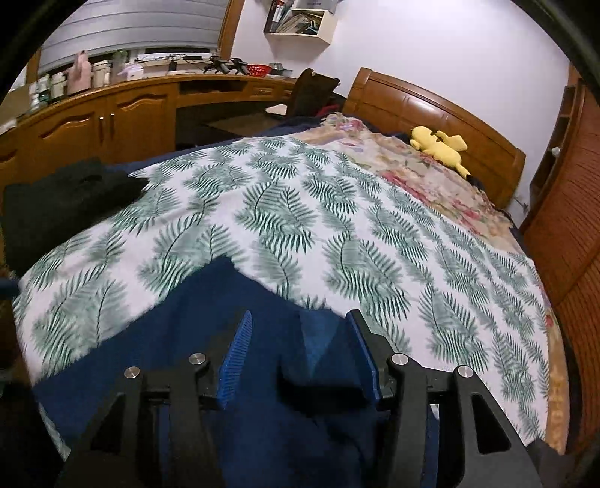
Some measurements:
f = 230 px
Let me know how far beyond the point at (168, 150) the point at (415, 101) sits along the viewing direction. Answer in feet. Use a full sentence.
The depth gap between the point at (168, 150) and the farther point at (415, 101) is 1.0ft.
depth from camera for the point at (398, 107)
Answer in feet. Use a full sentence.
From where the picture was taken, the point at (398, 107) is about 4.2ft away.
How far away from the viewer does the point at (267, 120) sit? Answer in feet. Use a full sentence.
The z-distance from the camera to the point at (267, 120) is 4.2ft.
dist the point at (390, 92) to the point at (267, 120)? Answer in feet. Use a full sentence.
Measured point to point, the point at (390, 92) and the point at (267, 120) are 2.9ft apart.
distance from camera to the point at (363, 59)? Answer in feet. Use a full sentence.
The distance from the camera to the point at (363, 59) is 4.1ft.
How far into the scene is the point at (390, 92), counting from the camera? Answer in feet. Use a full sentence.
The point at (390, 92) is at a depth of 4.2ft.
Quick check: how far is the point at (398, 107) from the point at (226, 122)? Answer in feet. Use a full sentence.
In the real scene, the point at (398, 107) and the point at (226, 122) are separated by 3.8ft, point to point.
